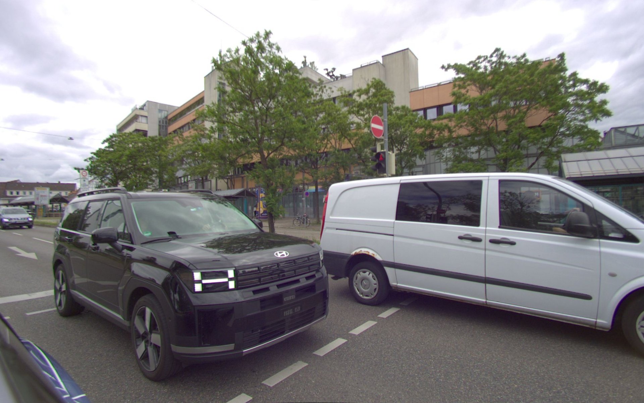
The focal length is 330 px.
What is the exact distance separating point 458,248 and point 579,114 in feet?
79.4

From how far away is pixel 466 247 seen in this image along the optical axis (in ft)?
13.3

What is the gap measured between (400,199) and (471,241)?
2070 mm

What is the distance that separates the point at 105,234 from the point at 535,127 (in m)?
30.9

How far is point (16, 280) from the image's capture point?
7242 millimetres

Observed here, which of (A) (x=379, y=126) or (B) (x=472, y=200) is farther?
(A) (x=379, y=126)

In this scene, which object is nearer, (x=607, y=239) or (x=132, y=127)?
(x=607, y=239)

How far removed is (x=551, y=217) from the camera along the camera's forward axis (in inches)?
143

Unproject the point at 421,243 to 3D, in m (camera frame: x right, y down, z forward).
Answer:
(1.38, 0.55, 4.41)

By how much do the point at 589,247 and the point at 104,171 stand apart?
189ft

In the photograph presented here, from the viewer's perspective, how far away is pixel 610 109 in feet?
78.9

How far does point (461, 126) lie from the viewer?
100ft

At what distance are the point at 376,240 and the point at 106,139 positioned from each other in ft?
180

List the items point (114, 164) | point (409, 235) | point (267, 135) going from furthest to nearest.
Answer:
point (114, 164) → point (267, 135) → point (409, 235)

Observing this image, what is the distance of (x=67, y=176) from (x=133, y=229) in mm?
22920

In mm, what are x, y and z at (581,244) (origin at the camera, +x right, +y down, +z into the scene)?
(2722, 438, 3440)

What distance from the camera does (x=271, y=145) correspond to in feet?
38.3

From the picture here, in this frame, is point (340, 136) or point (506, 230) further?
point (340, 136)

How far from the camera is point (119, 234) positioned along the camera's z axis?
4.15 m

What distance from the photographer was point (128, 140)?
167 ft

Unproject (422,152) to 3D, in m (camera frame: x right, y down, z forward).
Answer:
(7.66, -3.37, 24.27)

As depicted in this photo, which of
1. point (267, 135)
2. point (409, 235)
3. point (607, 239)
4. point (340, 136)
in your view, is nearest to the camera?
point (607, 239)

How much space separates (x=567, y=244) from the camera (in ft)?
11.5
